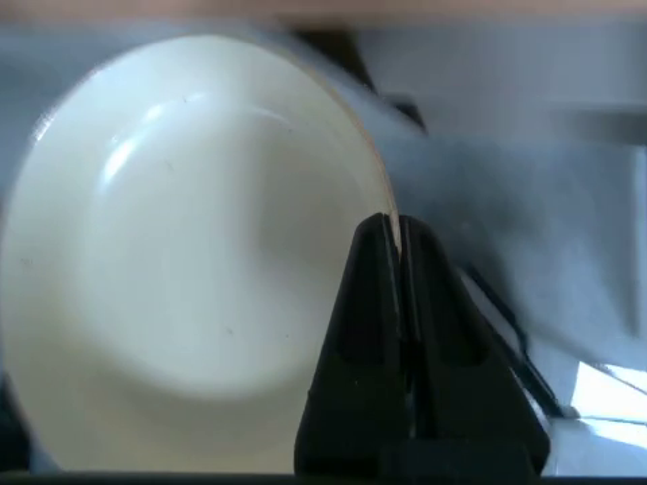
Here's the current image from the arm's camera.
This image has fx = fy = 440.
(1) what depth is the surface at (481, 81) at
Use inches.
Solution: approximately 18.9 inches
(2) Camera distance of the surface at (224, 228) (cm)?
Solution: approximately 18.1 centimetres
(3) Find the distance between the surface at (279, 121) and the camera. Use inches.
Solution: approximately 6.7 inches
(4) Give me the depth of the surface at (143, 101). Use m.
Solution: approximately 0.178 metres
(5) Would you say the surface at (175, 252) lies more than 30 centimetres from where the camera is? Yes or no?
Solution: no
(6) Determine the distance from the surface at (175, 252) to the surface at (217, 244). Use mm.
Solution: approximately 18 millimetres
